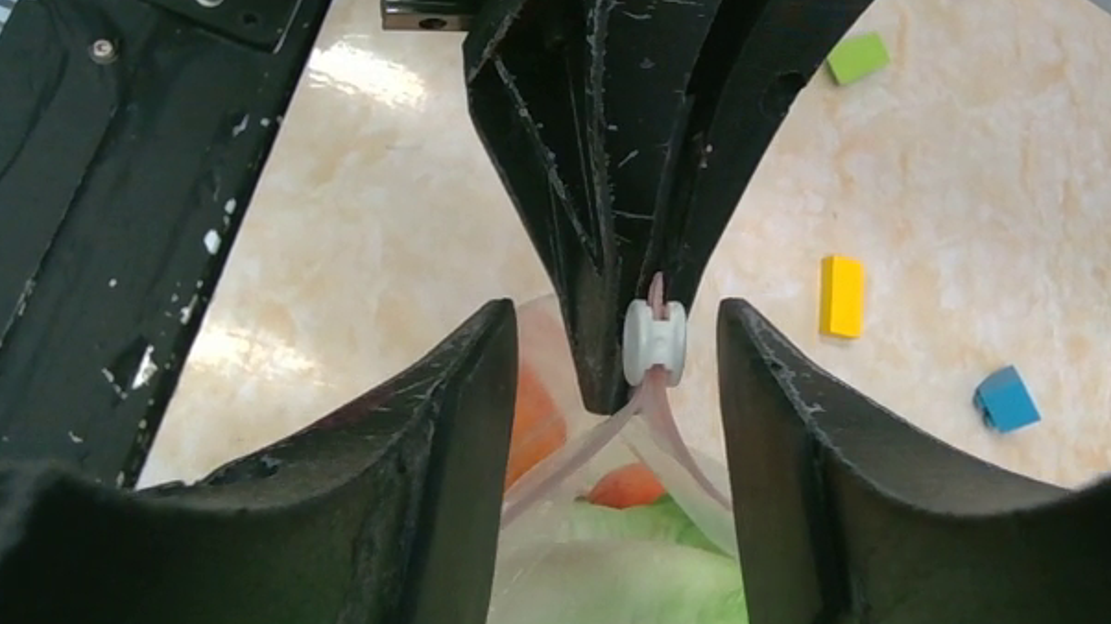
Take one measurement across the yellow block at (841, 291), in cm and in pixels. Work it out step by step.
True span ≈ 5.1 cm
Edges: (839, 336), (843, 257)
Span in pixels = √((843 − 839)² + (336 − 257)²) = 79 px
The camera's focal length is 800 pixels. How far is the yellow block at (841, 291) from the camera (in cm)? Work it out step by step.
Depth = focal length × true span / span in pixels = 800 × 5.1 / 79 = 51.6 cm
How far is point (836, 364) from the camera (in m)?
0.514
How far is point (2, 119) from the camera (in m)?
0.338
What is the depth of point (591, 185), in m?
0.148
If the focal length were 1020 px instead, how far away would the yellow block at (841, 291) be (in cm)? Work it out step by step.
Depth = focal length × true span / span in pixels = 1020 × 5.1 / 79 = 65.8 cm
